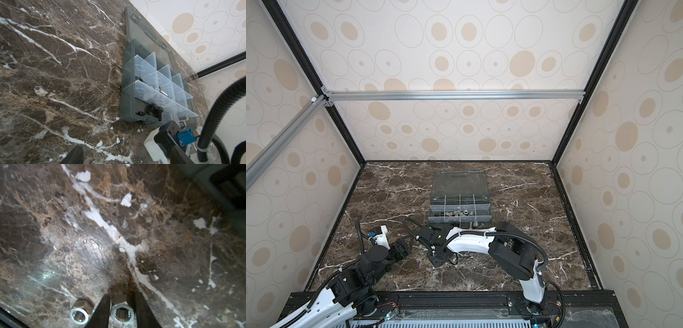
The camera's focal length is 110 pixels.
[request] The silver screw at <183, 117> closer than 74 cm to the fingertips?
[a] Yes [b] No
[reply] a
